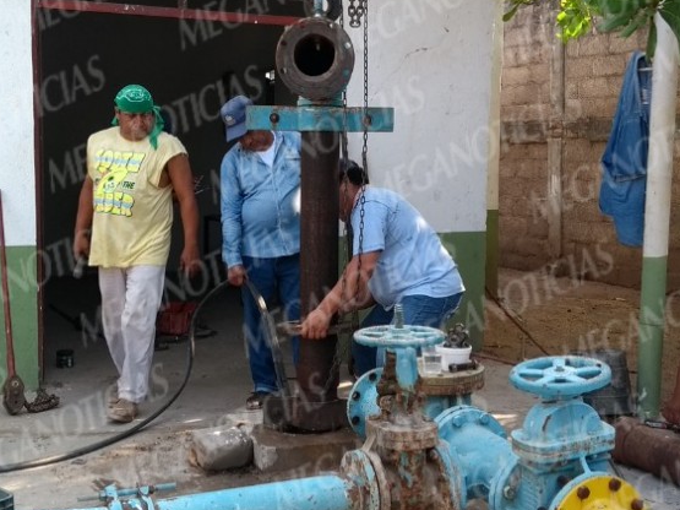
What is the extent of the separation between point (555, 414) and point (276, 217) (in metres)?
2.79

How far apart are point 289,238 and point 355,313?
3.39 feet

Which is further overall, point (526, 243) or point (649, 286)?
point (526, 243)

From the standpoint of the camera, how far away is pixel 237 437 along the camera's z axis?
4.39 metres

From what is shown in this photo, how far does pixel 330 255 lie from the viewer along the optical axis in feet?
13.8

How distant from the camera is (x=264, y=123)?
13.0ft

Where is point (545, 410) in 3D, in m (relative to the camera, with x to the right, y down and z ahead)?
(0.63, 0.47, 2.87)

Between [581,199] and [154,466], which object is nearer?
[154,466]

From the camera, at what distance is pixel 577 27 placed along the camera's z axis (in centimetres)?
853

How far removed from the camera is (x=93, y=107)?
11.0 meters

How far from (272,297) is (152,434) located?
1.08 metres

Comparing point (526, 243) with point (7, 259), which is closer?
point (7, 259)

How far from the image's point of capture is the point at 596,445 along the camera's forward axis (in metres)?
2.89

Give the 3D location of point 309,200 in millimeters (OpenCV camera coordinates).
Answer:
(-137, -243, 4158)

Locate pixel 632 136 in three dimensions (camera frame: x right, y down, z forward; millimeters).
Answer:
(1777, -718, 5723)

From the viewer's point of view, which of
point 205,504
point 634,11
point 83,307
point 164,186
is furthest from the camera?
point 83,307

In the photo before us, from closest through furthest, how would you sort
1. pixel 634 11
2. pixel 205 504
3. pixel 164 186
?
pixel 205 504 → pixel 634 11 → pixel 164 186

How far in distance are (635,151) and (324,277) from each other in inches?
96.7

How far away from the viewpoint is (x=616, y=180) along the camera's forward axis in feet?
19.1

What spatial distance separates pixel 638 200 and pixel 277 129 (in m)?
2.81

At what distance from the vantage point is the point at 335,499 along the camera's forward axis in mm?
2591

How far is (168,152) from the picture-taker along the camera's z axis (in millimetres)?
5294

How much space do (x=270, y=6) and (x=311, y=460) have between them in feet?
17.4
